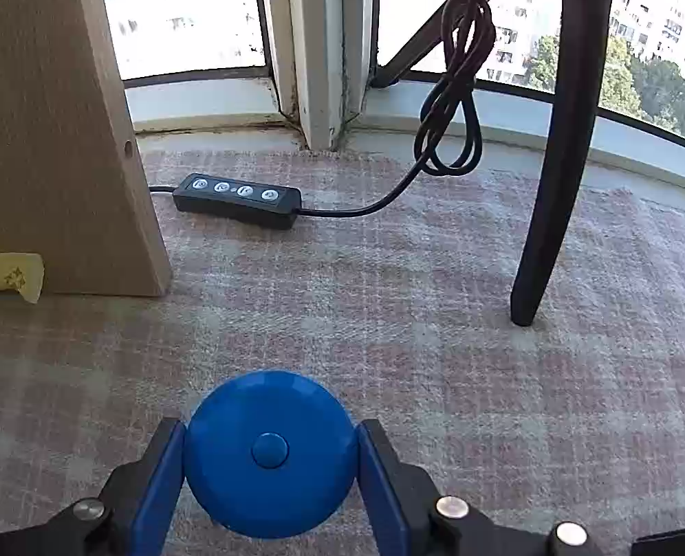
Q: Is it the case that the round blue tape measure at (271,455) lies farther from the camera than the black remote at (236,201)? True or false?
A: False.
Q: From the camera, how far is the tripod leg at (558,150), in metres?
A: Estimated at 0.145 m.
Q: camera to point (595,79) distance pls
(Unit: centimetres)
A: Around 12.4 cm.
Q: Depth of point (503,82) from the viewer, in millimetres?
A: I'd say 269 mm.
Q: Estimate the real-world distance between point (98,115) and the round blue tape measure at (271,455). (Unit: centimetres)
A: Best guess: 12.5 cm.
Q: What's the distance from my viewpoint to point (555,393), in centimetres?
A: Point (555,393) sits about 17.0 cm away.
